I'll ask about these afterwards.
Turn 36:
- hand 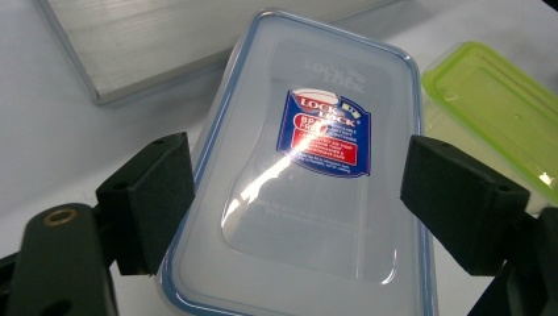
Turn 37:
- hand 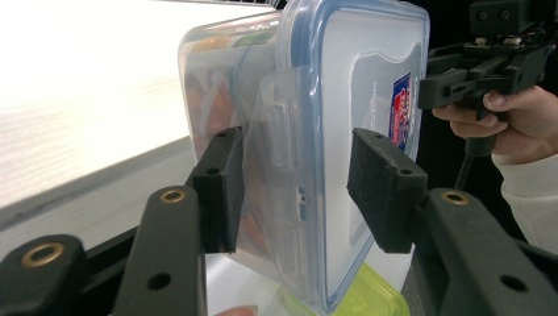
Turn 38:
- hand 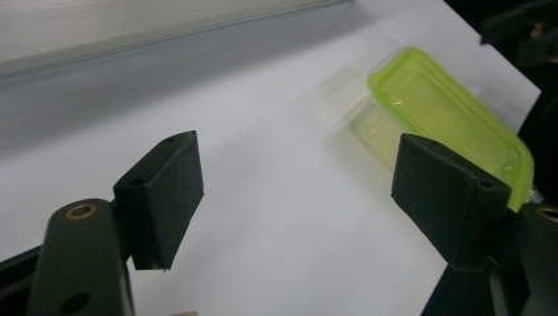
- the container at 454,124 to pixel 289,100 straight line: 0.140 m
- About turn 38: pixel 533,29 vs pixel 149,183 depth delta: 0.216 m
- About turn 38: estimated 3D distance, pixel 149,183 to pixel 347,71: 0.263 m
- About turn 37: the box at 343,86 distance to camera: 0.133 m
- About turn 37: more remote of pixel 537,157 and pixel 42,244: Pixel 537,157
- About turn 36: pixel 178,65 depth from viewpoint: 0.230 m
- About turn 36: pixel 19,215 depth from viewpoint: 0.167 m
